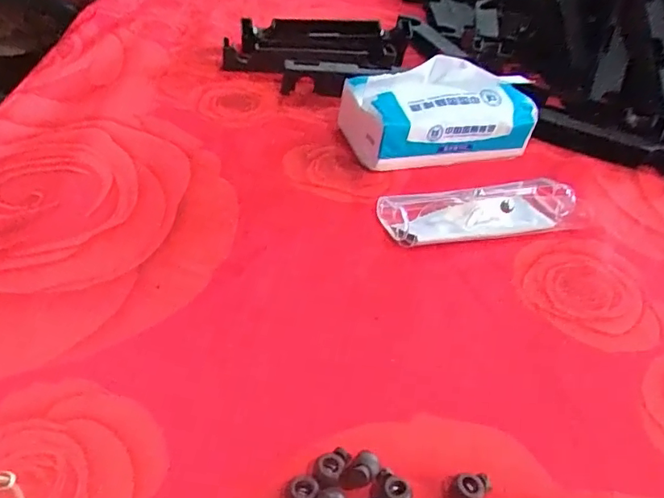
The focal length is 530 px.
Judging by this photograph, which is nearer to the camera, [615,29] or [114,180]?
[114,180]

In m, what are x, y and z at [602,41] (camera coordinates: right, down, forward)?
(0.298, -0.229, 0.589)

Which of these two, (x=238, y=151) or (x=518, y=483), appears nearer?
(x=518, y=483)

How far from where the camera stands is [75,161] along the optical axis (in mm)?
419

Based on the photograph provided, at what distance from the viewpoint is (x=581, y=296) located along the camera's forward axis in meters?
0.357

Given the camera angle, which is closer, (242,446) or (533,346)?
(242,446)

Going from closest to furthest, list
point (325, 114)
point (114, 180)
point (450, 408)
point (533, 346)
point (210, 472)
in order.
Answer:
point (210, 472), point (450, 408), point (533, 346), point (114, 180), point (325, 114)

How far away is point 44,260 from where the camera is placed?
336mm

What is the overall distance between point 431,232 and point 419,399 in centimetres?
13.9

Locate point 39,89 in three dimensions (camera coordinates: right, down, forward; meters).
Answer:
(-0.274, -0.149, 0.501)

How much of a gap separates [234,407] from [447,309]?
14.4 centimetres

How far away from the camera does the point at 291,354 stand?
309 millimetres

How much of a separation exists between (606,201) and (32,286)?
0.432 m

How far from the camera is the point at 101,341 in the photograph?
30.0 cm

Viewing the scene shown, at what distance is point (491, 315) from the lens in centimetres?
33.6

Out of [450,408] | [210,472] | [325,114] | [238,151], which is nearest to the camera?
[210,472]

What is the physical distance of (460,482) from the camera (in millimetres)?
245

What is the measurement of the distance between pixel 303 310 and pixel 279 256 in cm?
5.2

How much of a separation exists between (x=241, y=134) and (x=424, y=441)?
1.077 ft

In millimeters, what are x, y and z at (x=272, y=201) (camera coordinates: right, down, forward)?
(-46, -37, 416)

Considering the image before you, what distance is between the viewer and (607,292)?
0.363m

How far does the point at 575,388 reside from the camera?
0.982 feet

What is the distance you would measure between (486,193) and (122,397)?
29.6 cm
